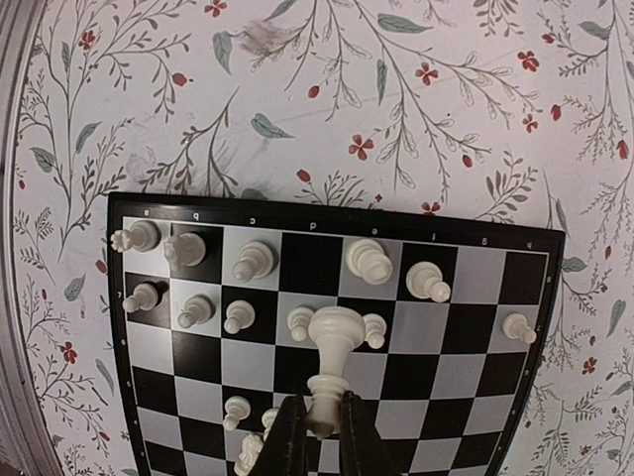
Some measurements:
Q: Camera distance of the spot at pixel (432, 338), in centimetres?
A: 17.8 centimetres.
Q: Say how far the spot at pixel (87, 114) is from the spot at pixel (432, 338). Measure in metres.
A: 0.264 metres.
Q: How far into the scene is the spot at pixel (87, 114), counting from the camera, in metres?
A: 0.184 metres.
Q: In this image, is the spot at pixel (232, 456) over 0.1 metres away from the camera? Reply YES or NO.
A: YES.
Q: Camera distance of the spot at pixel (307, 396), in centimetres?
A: 18.2 centimetres.
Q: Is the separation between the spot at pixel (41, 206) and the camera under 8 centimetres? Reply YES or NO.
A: NO.
